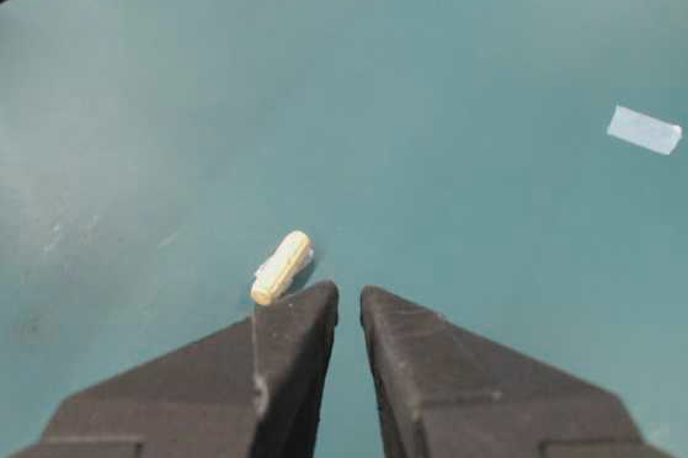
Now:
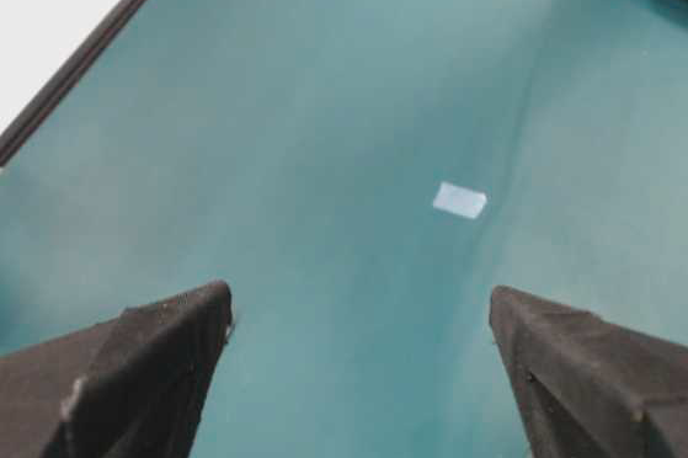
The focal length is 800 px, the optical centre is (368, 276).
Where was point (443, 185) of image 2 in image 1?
[621, 109]
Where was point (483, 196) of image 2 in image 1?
[677, 128]
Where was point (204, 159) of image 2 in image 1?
[277, 46]
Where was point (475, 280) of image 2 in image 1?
[678, 237]
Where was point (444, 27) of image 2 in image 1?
out of view
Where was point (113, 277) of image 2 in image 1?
[128, 182]
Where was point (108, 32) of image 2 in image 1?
out of view
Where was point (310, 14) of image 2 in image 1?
out of view
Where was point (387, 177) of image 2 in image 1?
[537, 94]
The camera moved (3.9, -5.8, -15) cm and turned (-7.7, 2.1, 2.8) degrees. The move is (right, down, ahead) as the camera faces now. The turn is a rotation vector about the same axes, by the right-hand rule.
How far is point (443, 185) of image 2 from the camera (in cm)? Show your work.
Match in image 1: (621, 109)
Lens distortion: small
Without the rotation = (621, 109) rotated by (7.7, -2.1, -2.8) degrees = (587, -17)
Parallax in y = -17 - 185 = -202 px
Pixels from centre = -17 - 276 = -293 px
Depth = (focal length * move down - pixels from centre * move ahead) / parallax = (800 * (-5.8) - (-293) * (-15)) / (-202) = (-4640 - 4395) / (-202) = -9035 / (-202) = 44.7 cm
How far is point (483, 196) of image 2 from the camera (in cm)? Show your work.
Match in image 1: (677, 128)
Lens distortion: small
Without the rotation = (677, 128) rotated by (7.7, -2.1, -2.8) degrees = (644, 1)
Parallax in y = 1 - 196 = -195 px
Pixels from centre = 1 - 276 = -275 px
Depth = (focal length * move down - pixels from centre * move ahead) / parallax = (800 * (-5.8) - (-275) * (-15)) / (-195) = (-4640 - 4125) / (-195) = -8765 / (-195) = 44.9 cm
